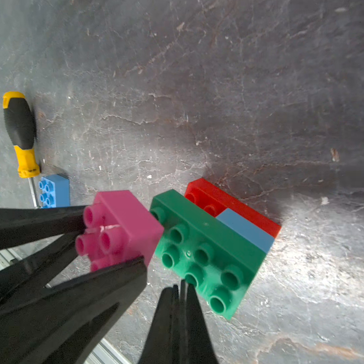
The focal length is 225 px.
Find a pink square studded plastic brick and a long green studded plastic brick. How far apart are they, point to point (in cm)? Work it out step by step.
Pink square studded plastic brick: pixel (126, 220), depth ≈ 10.2 cm
Long green studded plastic brick: pixel (205, 258), depth ≈ 11.3 cm
Gap in the image plane ≈ 4.2 cm
Depth gap = 11.3 - 10.2 = 1.1 cm
Distance = √(gap in the image plane² + depth gap²) = √(4.2² + 1.1²) = 4.3 cm
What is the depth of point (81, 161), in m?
0.27
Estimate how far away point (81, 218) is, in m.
0.12
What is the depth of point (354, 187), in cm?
12.1
